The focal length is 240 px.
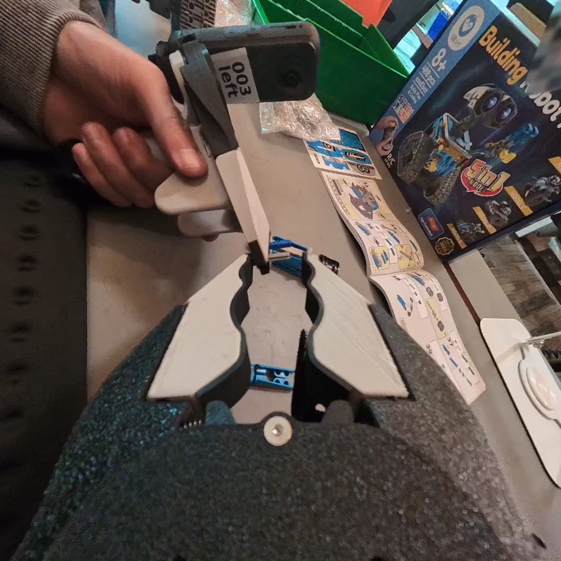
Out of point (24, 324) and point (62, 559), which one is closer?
point (62, 559)

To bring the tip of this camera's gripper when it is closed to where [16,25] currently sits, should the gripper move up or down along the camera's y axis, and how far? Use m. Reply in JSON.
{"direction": "up", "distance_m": 0.121}

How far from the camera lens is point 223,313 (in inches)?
3.51

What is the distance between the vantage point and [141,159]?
154 millimetres

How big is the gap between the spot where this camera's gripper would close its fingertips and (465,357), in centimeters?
33.5

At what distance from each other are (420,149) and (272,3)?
39.1cm

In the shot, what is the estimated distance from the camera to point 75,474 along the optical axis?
0.048 meters

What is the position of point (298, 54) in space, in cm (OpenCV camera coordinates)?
(1.3, -16.2, 16.9)

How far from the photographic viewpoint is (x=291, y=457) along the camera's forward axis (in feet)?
0.156

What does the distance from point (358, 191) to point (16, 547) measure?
1.507ft

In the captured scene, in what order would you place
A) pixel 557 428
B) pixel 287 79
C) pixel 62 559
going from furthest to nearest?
1. pixel 557 428
2. pixel 287 79
3. pixel 62 559

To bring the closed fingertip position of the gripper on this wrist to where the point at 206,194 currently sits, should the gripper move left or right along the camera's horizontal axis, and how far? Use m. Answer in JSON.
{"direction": "left", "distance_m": 0.043}

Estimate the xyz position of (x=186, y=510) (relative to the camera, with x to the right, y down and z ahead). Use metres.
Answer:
(-0.016, 0.040, 0.041)

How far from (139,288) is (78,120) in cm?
12.0

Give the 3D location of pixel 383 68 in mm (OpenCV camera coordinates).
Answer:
(183, -376, 418)

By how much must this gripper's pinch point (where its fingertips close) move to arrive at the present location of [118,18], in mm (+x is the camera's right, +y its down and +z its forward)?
(-210, -326, 154)

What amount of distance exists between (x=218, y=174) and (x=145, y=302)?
11.2cm

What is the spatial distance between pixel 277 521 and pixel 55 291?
177mm

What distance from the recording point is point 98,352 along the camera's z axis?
15.5 cm

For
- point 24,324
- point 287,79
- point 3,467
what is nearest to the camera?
point 3,467

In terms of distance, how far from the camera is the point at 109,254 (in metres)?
0.183

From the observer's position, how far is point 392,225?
0.375 meters

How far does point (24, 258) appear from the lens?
14.2 centimetres

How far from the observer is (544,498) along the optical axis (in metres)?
0.282

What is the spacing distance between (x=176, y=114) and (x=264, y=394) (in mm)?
203

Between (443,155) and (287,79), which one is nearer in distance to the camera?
(287,79)
